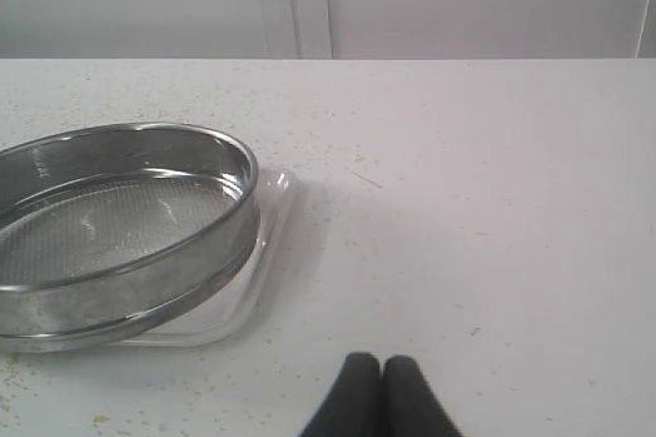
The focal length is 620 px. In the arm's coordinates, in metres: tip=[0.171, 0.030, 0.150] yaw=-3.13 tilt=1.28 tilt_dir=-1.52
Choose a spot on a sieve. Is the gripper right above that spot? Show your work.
Sieve: at (119, 231)
Where the gripper would land: below the picture
Gap right in the picture: about -0.203 m
Gap up in the picture: about 0.281 m
Picture right, in the arm's axes = (cos(yaw), sin(yaw)) = (cos(-3.13), sin(-3.13)) = (-1.000, -0.012)
Picture up, in the arm's axes = (-sin(yaw), cos(yaw)) = (0.012, -1.000)
Move = gap right * picture right + gap up * picture up = -0.203 * (-1.000, -0.012) + 0.281 * (0.012, -1.000) = (0.206, -0.279) m
Goal = tip + move = (0.171, 0.030) + (0.206, -0.279) = (0.377, -0.249) m
Distance to move = sqrt(0.206^2 + (-0.279)^2) = 0.347 m
Lined up (within 0.02 m)? 0.347 >= 0.02, so no
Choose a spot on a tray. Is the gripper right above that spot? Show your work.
Tray: at (264, 256)
Where the gripper would land: below the picture
Gap right in the picture: about -0.092 m
Gap up in the picture: about 0.245 m
Picture right, in the arm's axes = (cos(yaw), sin(yaw)) = (cos(-3.13), sin(-3.13)) = (-1.000, -0.012)
Picture up, in the arm's axes = (-sin(yaw), cos(yaw)) = (0.012, -1.000)
Move = gap right * picture right + gap up * picture up = -0.092 * (-1.000, -0.012) + 0.245 * (0.012, -1.000) = (0.095, -0.244) m
Goal = tip + move = (0.171, 0.030) + (0.095, -0.244) = (0.266, -0.214) m
Distance to move = sqrt(0.095^2 + (-0.244)^2) = 0.262 m
Lined up (within 0.02 m)? 0.262 >= 0.02, so no
